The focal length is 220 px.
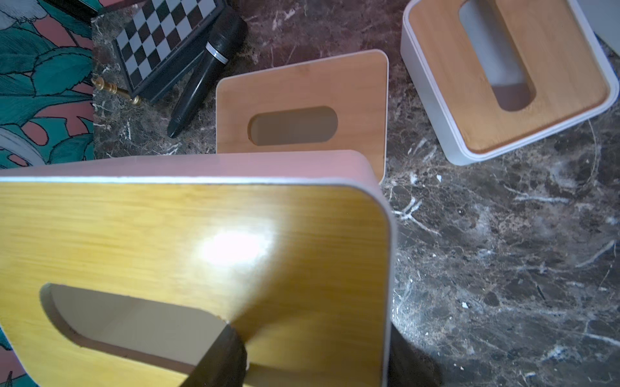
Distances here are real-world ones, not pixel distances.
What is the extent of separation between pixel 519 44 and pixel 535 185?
14.6 cm

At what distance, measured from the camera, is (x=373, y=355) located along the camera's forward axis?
65 mm

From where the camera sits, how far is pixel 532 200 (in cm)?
25.4

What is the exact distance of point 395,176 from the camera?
0.993 feet

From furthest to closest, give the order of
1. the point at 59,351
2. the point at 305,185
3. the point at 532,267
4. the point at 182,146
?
the point at 182,146, the point at 532,267, the point at 59,351, the point at 305,185

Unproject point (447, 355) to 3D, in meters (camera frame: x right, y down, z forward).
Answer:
(0.188, 0.195, 0.289)

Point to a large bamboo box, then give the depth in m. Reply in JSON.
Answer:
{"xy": [302, 87], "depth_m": 0.239}

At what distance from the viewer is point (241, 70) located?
0.378m

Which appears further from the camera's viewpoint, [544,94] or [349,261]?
[544,94]

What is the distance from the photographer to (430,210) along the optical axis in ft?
0.949

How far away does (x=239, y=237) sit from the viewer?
0.065 metres

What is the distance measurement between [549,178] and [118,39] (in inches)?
28.55

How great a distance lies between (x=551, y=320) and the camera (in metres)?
0.251

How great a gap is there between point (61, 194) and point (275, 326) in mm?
87

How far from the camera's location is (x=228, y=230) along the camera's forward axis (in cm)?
6.5

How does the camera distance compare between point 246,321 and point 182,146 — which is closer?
point 246,321

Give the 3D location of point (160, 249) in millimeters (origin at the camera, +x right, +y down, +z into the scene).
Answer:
(-49, 16, 72)

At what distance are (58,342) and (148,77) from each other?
1.457 feet
